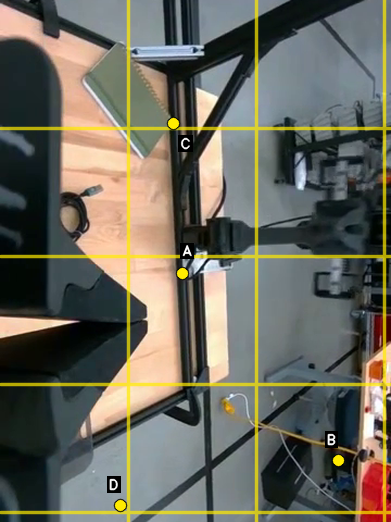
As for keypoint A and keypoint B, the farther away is keypoint B.
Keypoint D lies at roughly 172 cm from the camera.
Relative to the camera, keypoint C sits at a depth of 79 cm.
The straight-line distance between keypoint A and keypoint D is 158 cm.
